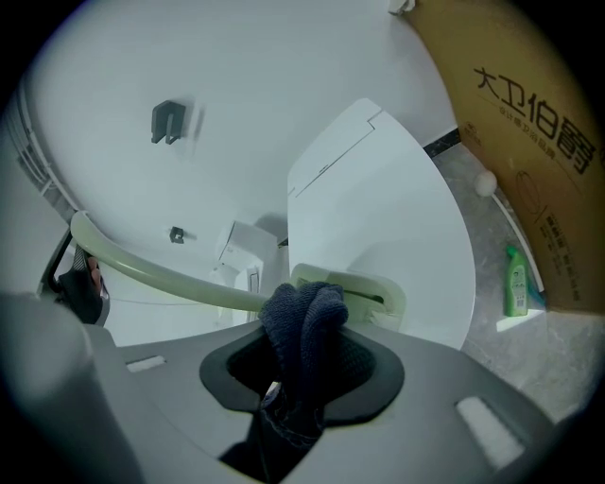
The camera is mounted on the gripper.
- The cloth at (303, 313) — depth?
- 84 millimeters
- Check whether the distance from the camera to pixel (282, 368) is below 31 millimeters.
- nope
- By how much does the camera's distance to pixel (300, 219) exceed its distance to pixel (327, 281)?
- 280 millimeters
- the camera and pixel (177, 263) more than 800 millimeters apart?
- yep
